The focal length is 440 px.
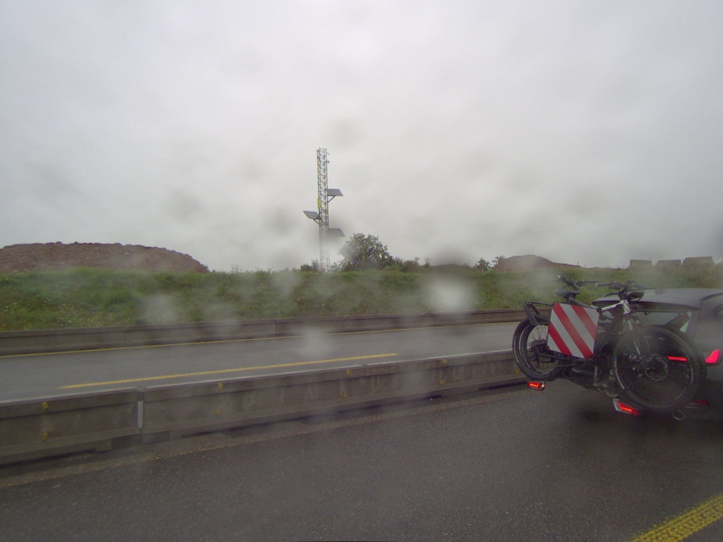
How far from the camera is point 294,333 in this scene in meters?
12.6

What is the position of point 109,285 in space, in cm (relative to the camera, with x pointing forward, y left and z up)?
(1770, 1022, -57)

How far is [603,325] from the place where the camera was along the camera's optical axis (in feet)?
14.0

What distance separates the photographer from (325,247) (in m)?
36.1

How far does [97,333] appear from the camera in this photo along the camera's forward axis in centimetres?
1017

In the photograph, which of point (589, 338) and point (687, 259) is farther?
point (687, 259)

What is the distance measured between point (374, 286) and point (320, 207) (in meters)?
14.3

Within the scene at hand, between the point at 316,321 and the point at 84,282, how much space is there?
1067cm

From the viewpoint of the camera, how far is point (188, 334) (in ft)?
36.4

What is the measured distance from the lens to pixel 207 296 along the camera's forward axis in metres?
18.8

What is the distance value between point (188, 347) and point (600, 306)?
8.59 metres

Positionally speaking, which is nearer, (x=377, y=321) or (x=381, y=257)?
(x=377, y=321)

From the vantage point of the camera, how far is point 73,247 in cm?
2782

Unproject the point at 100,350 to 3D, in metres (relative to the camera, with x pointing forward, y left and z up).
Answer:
(10.07, 6.01, -1.77)

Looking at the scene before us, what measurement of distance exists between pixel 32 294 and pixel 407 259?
34.7 meters

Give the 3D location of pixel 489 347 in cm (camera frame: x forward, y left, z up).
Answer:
(466, -132, -76)

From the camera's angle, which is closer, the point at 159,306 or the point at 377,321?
the point at 377,321

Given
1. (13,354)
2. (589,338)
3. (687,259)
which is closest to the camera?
(589,338)

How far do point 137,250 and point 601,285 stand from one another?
99.4 ft

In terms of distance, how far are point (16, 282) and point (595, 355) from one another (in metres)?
19.4

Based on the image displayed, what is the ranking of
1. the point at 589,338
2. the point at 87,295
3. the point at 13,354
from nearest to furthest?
the point at 589,338 → the point at 13,354 → the point at 87,295

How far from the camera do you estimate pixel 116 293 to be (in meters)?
17.0

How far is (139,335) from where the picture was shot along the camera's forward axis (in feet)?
34.9
